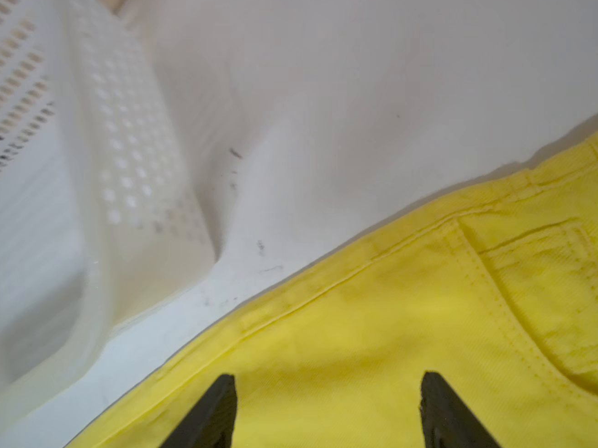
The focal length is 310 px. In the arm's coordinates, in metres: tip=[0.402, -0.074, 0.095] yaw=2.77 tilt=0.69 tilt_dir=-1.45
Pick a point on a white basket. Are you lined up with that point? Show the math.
White basket: pixel (92, 163)
Going straight down, the gripper lands at: (377, 337)
Gap right in the picture ~ -0.093 m
Gap up in the picture ~ 0.074 m
Picture right, in the arm's axes = (cos(yaw), sin(yaw)) = (cos(2.77), sin(2.77)) = (-0.932, 0.363)
Picture up, in the arm's axes = (-sin(yaw), cos(yaw)) = (-0.363, -0.932)
Move = gap right * picture right + gap up * picture up = -0.093 * (-0.932, 0.363) + 0.074 * (-0.363, -0.932) = (0.060, -0.103) m
New position = tip + move = (0.402, -0.074) + (0.060, -0.103) = (0.462, -0.177) m
Distance to move = sqrt(0.060**2 + (-0.103)**2) = 0.119 m
Lined up (within 0.02 m)? 0.119 >= 0.02, so no
